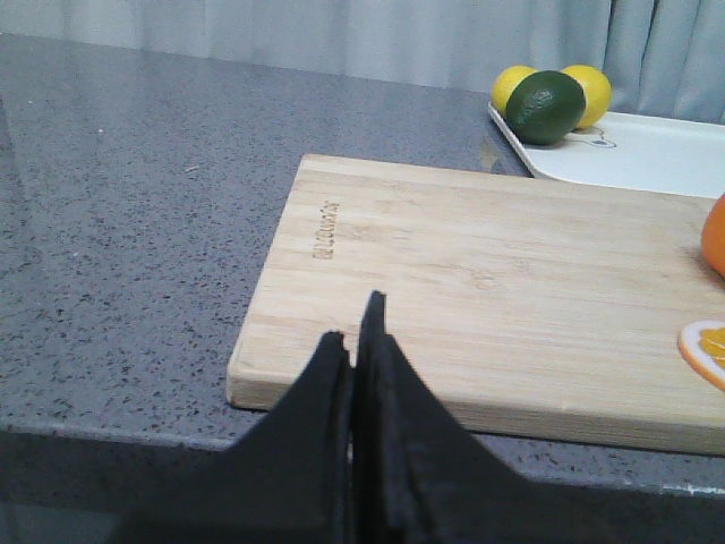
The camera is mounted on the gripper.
* **measured depth of the surface at 546,375 (centimeters):** 21.0
* **the surface at 398,81 vs the surface at 246,244 depth delta (centimeters):** 44.8
* **depth order the surface at 614,224 vs the surface at 386,319 - farther:** surface at 614,224
